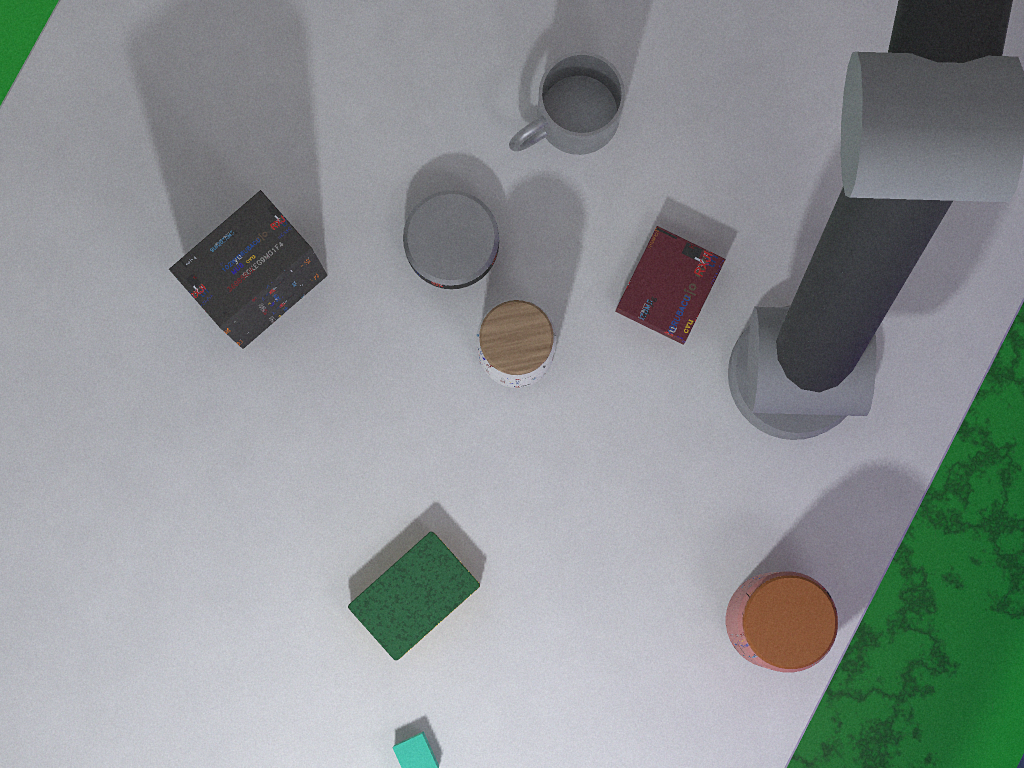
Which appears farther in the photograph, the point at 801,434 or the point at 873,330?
the point at 801,434

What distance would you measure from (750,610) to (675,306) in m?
0.292

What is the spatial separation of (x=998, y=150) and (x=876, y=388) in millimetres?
704

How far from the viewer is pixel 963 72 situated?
53.12 inches

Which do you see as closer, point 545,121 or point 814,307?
point 814,307

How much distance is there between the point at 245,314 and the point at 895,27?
0.704 metres

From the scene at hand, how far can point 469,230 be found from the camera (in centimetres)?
200.9

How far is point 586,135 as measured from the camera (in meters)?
1.968

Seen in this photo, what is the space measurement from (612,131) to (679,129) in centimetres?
7.4

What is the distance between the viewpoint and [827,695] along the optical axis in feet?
9.062

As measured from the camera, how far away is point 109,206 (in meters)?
2.046

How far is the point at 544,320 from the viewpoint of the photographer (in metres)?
1.929

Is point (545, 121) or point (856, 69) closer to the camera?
point (856, 69)

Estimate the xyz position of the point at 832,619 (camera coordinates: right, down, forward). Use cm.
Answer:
(26.5, 19.5, 188.1)

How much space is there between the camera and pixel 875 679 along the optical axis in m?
2.764

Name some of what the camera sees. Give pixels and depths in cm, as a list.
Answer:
- box (250, 270): 187.6 cm

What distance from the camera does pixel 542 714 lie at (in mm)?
2005

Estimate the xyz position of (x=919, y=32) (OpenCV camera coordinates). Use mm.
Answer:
(245, -212, 1369)
